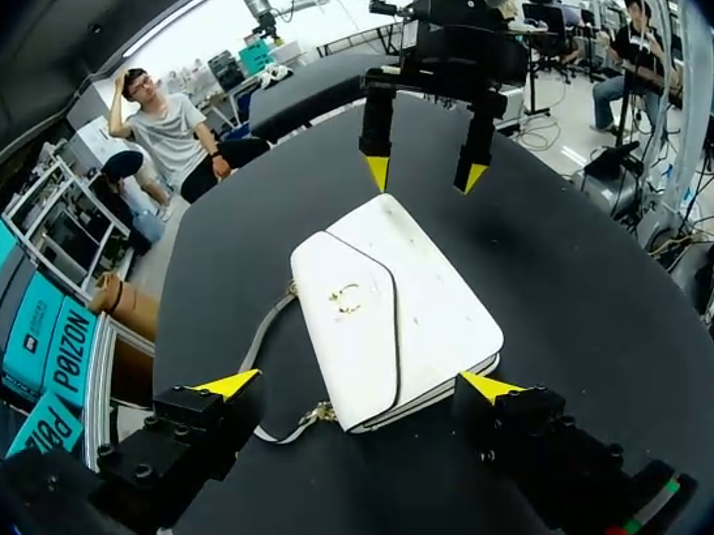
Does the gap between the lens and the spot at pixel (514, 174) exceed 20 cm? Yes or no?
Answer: Yes
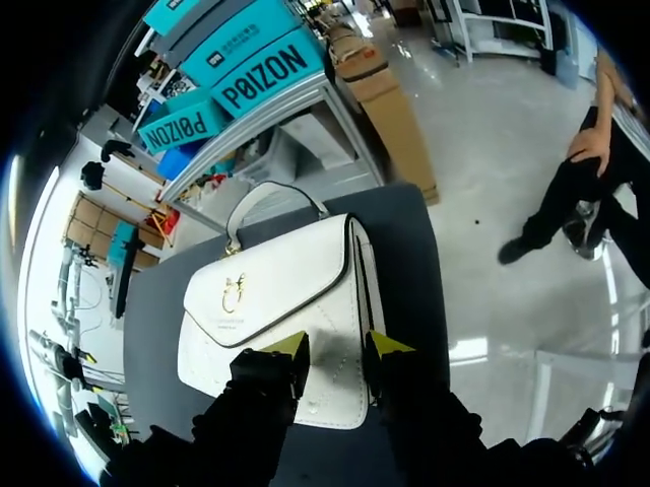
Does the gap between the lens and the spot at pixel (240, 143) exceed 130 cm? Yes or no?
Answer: No
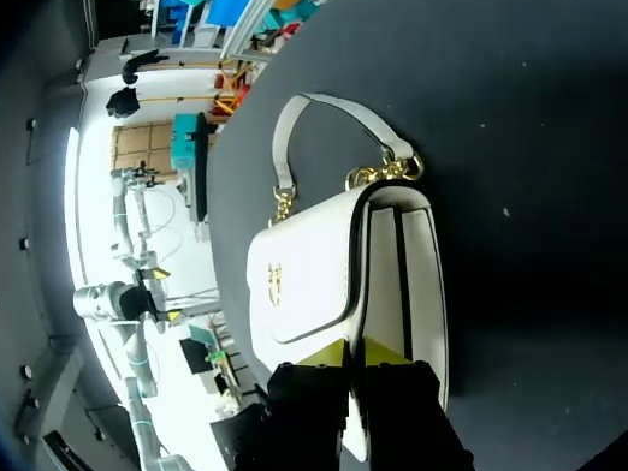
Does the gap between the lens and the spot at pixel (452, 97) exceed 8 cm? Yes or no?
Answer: Yes
